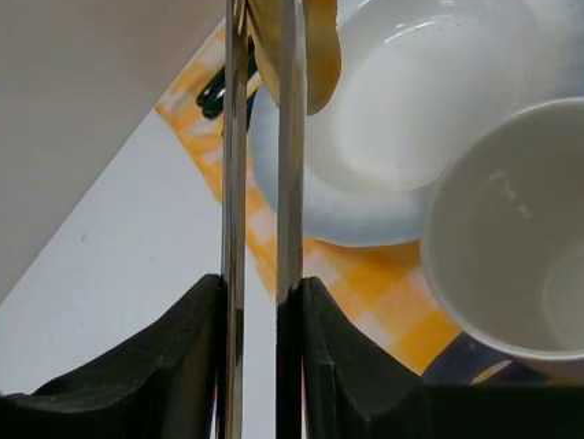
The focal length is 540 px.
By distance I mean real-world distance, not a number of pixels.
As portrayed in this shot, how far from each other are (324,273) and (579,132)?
16.5 cm

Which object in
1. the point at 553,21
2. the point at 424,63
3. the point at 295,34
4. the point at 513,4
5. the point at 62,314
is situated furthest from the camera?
the point at 62,314

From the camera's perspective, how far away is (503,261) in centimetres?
21.0

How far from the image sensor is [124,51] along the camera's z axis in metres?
0.486

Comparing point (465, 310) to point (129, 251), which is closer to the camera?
point (465, 310)

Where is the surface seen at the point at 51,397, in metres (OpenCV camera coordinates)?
(-0.029, 0.021, 0.064)

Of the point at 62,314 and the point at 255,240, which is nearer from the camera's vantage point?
the point at 255,240

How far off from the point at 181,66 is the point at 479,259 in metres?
0.400

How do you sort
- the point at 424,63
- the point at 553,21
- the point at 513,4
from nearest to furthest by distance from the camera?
the point at 553,21
the point at 513,4
the point at 424,63

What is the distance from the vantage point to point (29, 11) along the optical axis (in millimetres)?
433

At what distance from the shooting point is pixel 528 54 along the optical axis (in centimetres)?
26.7

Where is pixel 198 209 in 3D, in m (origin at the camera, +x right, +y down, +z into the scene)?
(-0.075, -0.008, 0.426)

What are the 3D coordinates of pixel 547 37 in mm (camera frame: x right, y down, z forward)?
(121, -86, 256)

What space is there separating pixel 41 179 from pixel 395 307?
389 millimetres

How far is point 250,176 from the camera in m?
0.369

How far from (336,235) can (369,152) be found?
0.072 metres

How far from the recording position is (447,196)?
18.6 centimetres

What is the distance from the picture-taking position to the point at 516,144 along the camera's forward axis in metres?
0.183

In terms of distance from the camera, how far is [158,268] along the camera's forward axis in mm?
431

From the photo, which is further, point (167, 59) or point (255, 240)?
point (167, 59)

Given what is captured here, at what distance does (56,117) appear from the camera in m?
0.490

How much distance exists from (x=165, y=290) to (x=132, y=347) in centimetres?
33.0

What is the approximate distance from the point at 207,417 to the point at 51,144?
1.490 feet
